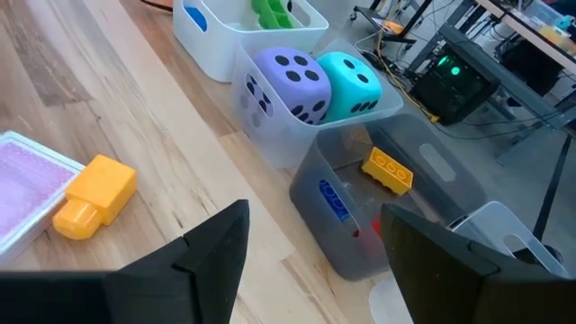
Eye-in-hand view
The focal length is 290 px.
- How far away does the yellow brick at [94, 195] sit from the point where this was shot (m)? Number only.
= 0.21
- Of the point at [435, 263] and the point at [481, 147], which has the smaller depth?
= point at [435, 263]
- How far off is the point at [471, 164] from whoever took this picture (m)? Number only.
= 2.40
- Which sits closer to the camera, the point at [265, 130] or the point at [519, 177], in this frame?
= point at [265, 130]
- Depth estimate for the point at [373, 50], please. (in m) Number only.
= 2.91
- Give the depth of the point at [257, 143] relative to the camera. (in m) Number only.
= 0.34
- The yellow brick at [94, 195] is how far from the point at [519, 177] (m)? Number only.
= 3.27
